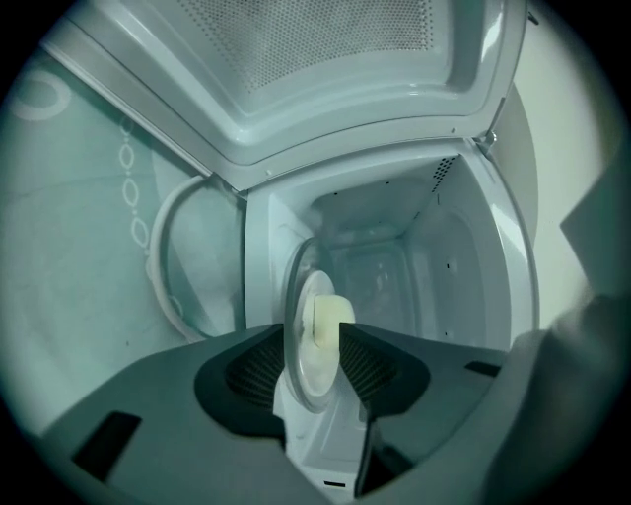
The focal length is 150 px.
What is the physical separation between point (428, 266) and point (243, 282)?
0.286m

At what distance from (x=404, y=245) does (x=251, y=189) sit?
12.39 inches

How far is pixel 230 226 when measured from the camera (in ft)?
0.429

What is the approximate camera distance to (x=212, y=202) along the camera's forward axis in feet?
0.371

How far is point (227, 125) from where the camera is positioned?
70 mm

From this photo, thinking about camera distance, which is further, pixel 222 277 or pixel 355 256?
pixel 355 256

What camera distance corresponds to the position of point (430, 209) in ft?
0.577

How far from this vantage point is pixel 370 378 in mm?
64

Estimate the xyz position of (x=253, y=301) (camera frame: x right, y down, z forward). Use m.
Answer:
(-0.052, 0.041, 0.116)

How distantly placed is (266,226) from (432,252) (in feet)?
0.818

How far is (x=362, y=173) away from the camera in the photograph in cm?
11.0

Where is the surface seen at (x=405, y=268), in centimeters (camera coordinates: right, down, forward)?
(19.9, 3.7, 30.0)

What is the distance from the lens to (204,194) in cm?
10.5

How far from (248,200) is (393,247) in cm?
30.4

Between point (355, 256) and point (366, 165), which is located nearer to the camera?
point (366, 165)

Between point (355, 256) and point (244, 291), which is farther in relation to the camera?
point (355, 256)

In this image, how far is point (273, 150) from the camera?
9.2 centimetres
